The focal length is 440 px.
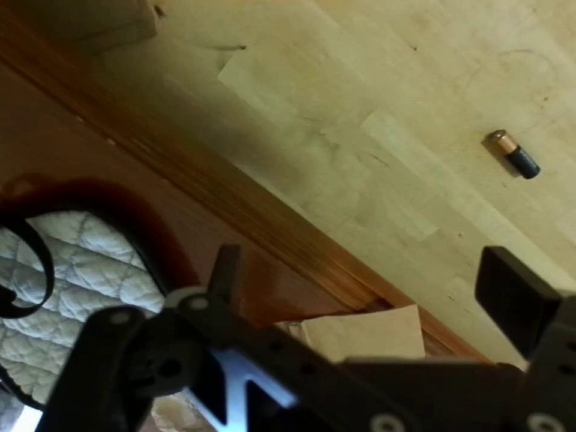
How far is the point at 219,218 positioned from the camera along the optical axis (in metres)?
0.25

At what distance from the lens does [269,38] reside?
0.34 meters

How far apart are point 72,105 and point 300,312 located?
0.586 ft

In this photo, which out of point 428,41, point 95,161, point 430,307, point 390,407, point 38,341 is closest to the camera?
point 390,407

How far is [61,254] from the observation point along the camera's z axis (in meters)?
0.23

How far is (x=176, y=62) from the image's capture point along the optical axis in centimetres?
35.3

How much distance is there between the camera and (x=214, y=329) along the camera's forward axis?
10.4 centimetres

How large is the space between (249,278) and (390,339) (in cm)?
9.4

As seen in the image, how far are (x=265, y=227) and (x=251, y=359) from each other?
0.17m

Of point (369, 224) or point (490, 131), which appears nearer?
point (490, 131)

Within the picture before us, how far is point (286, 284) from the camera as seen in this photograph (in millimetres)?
271

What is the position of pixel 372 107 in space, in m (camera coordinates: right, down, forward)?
(0.068, -0.088, 0.359)

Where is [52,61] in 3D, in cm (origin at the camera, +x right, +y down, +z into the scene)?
(-12.5, -8.2, 23.0)

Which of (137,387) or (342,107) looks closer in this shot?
(137,387)

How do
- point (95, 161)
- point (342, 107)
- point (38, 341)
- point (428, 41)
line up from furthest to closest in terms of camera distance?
point (342, 107)
point (428, 41)
point (38, 341)
point (95, 161)

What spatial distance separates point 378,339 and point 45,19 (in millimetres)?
346

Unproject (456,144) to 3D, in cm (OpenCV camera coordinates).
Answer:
(13.8, -5.9, 36.9)

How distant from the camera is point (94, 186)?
247 millimetres

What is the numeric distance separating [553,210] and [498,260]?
0.29m

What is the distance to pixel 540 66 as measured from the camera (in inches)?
13.09

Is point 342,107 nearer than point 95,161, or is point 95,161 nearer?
point 95,161

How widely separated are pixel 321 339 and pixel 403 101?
0.20 meters

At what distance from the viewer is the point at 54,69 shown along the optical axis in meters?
0.23
